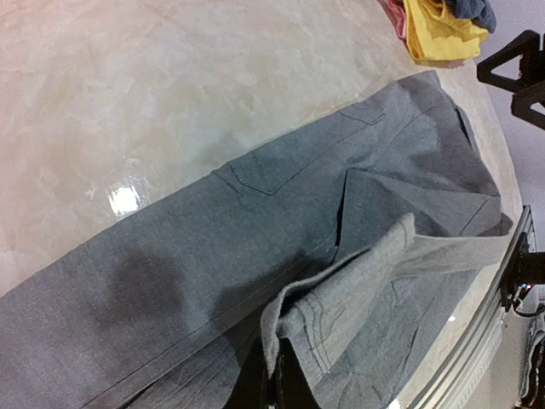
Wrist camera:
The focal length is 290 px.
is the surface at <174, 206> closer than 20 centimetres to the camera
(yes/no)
Yes
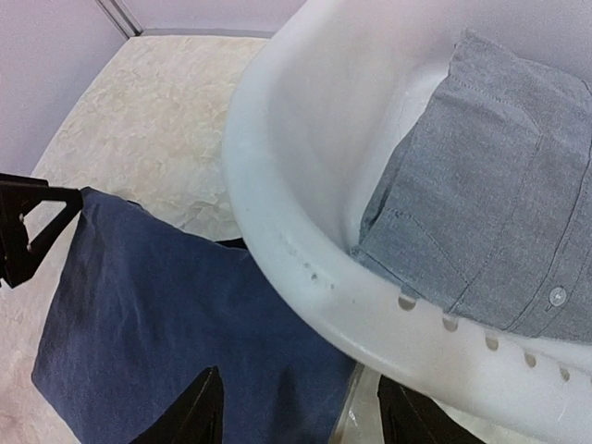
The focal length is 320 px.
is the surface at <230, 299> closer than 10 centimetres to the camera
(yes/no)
No
